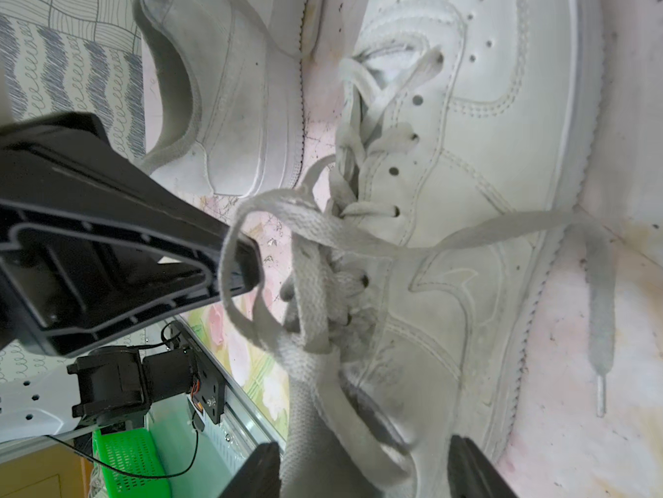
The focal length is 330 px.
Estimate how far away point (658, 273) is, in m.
0.128
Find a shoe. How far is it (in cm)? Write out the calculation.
Location: (229, 145)
Endpoints: (160, 89), (300, 89)
Size in pixels = 300 - 160 = 140 px
True size ≈ 10.3 cm
Distance = focal length * true size / size in pixels = 330 * 10.3 / 140 = 24.3 cm
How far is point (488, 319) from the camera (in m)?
0.122
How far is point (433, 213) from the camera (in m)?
0.117
